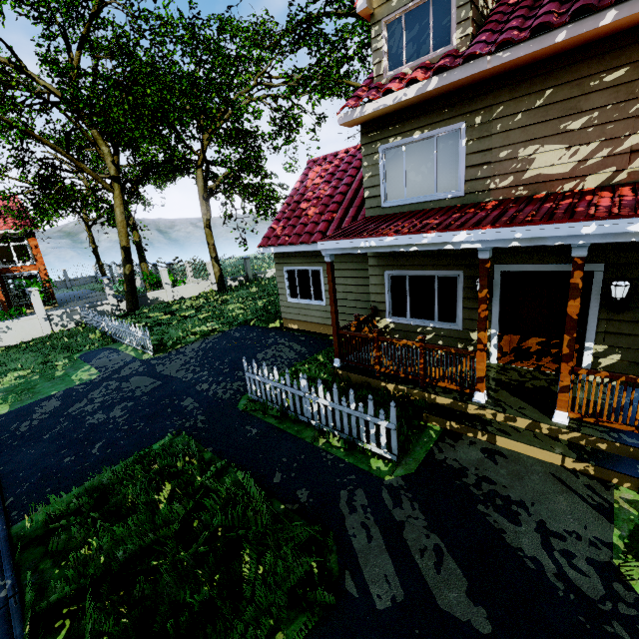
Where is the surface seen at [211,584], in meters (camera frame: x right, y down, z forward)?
(-1.24, 3.04, 3.67)

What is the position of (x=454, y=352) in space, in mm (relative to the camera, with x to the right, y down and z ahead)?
(2529, 625, 5973)

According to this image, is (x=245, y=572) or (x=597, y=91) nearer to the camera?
(x=245, y=572)

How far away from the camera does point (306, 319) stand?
1237cm

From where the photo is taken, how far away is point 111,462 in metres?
6.07

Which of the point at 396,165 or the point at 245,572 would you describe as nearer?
the point at 245,572

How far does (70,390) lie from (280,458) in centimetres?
775

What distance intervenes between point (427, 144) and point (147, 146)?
1597 centimetres

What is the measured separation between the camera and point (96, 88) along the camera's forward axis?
14.4 metres

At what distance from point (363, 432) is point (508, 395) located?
283 centimetres

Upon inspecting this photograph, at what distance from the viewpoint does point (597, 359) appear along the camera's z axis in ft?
19.8

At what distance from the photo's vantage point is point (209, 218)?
20.1 metres

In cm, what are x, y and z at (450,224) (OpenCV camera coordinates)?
(227, -165, 552)

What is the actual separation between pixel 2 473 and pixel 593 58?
41.8 feet

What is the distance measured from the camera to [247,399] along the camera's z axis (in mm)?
7793

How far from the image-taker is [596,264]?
5.66 m

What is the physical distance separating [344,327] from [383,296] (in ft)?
5.15

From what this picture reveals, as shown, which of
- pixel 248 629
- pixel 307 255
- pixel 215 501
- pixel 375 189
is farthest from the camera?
pixel 307 255

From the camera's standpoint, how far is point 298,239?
36.2 feet

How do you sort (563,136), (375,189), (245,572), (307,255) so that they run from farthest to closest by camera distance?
(307,255)
(375,189)
(563,136)
(245,572)

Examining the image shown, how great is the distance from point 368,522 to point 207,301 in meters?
17.7

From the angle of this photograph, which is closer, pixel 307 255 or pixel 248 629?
pixel 248 629

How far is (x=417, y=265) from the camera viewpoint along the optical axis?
7.87 meters
